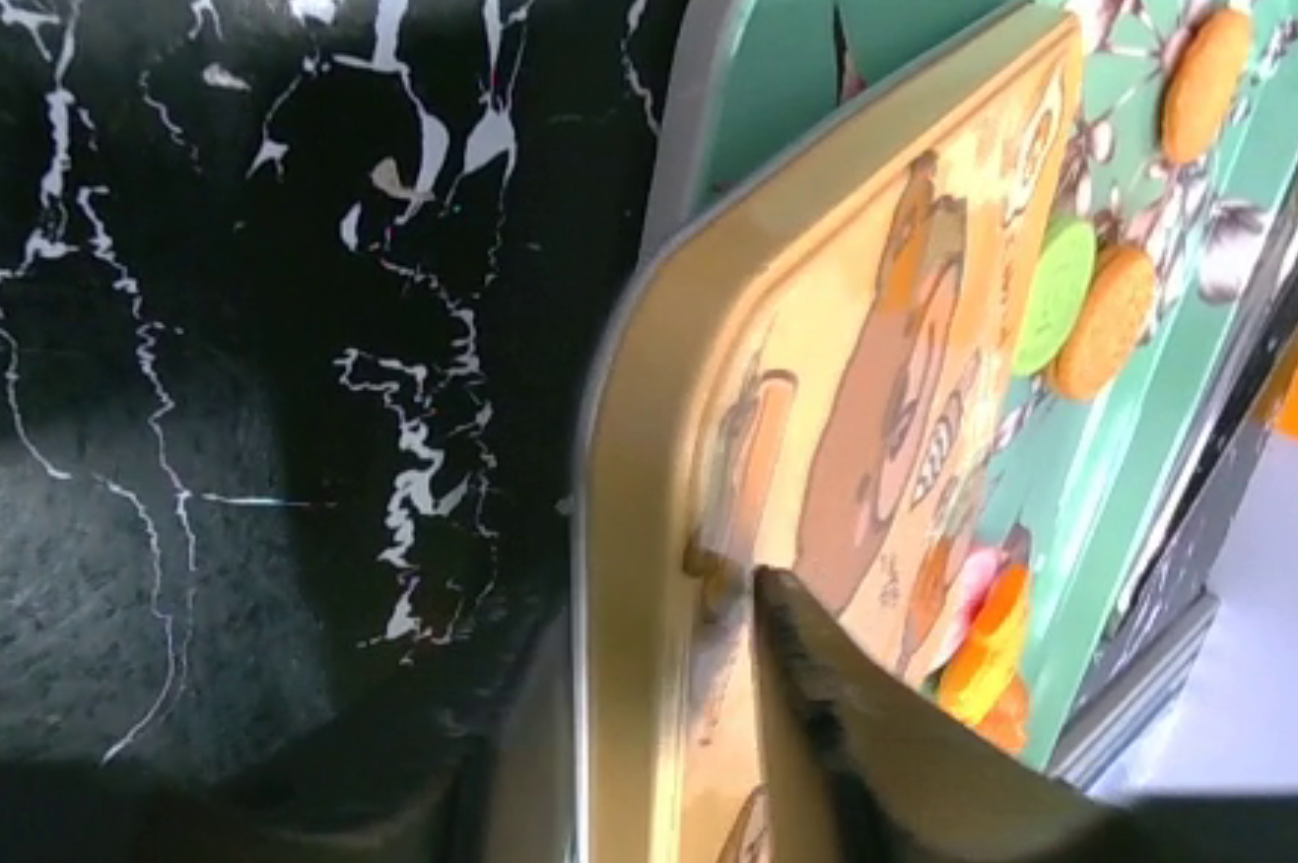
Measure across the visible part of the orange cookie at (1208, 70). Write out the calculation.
Real size ≈ 4.3 cm
Edge pixels: (1175, 162), (1230, 9)
Size in the image = √((1230 - 1175)² + (162 - 9)²) = 163 px
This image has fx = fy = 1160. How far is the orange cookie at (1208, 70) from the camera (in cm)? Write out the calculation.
Distance = focal length · real size / size in the image = 1160 · 4.3 / 163 = 30.6 cm
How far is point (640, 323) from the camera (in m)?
0.122
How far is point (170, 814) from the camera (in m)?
0.038
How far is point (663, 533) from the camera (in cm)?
12.0
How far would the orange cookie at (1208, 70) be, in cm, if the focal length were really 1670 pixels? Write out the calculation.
Distance = focal length · real size / size in the image = 1670 · 4.3 / 163 = 44.1 cm
